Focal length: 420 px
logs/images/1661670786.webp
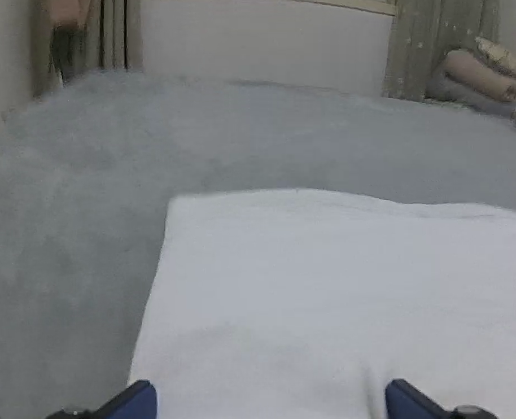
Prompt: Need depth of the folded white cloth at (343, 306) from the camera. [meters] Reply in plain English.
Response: 0.19 meters.

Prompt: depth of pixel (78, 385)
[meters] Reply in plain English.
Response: Roughly 0.16 meters from the viewpoint.

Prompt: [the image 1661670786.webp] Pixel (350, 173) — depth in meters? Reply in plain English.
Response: Looks like 0.48 meters.

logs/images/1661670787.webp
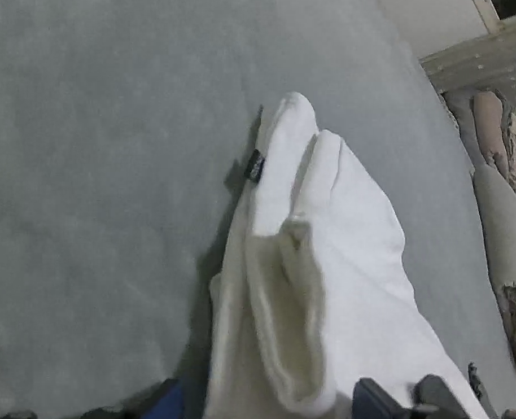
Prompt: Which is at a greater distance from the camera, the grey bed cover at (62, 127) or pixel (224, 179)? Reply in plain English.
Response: Pixel (224, 179) is further.

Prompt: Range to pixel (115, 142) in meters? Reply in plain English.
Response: About 0.17 meters.

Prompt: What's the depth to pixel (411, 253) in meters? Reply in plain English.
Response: Estimated at 0.47 meters.

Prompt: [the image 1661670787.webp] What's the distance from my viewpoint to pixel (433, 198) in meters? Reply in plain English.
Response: Maybe 0.68 meters.

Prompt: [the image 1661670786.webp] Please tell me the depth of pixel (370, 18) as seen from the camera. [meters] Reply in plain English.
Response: I'd estimate 2.28 meters.

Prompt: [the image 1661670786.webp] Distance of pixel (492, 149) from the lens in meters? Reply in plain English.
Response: It's 0.76 meters away.

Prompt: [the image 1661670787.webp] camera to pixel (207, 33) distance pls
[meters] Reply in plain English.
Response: The camera is 0.27 meters from pixel (207, 33).

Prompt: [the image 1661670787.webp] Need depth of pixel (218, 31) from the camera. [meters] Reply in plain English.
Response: The camera is 0.28 meters from pixel (218, 31).

